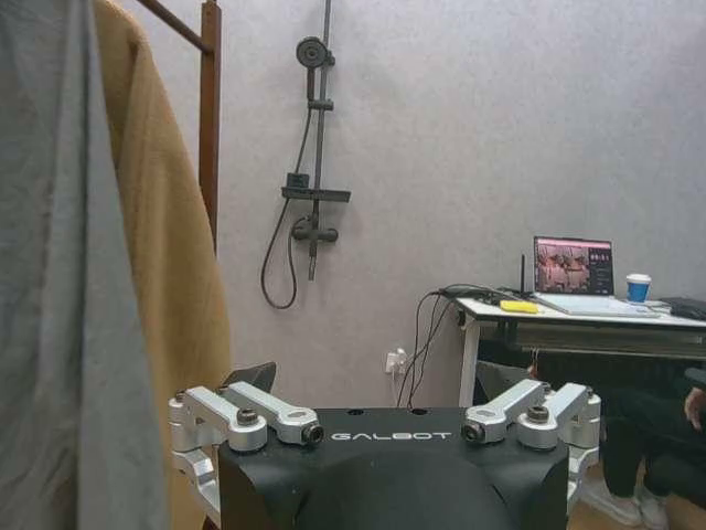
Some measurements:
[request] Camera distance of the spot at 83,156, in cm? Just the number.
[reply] 36.9
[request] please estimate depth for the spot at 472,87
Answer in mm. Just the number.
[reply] 1833
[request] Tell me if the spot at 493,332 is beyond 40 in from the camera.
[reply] Yes
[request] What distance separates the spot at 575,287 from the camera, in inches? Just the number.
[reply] 67.7
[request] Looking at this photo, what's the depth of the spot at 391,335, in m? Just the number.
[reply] 1.936
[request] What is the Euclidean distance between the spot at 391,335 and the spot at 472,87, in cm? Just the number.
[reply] 111.7
